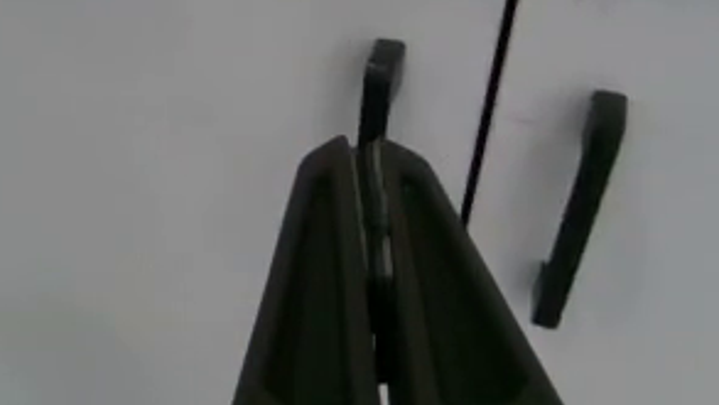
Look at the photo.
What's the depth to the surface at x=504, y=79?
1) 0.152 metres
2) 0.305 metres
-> 2
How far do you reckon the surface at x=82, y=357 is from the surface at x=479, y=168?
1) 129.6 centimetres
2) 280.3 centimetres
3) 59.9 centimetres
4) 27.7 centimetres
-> 4
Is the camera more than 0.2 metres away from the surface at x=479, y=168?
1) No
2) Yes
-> 2
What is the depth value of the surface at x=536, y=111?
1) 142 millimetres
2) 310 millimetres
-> 2
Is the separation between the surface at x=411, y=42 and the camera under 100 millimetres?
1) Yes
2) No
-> 2
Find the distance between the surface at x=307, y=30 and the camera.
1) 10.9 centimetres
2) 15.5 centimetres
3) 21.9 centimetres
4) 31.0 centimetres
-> 4
